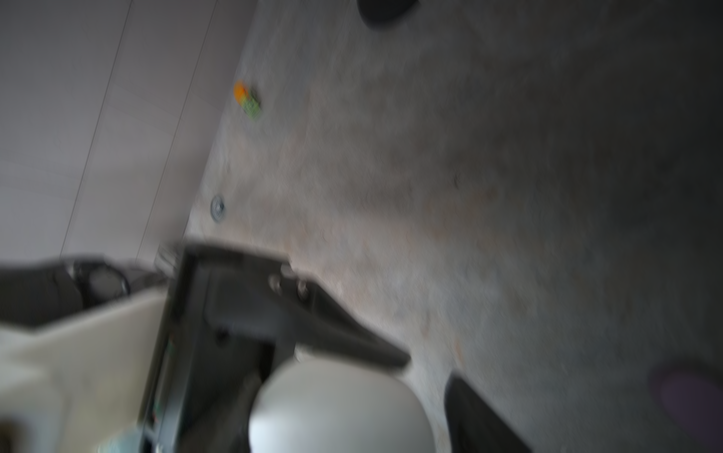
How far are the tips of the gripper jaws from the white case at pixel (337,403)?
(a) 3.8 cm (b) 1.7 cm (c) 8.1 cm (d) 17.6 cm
(b)
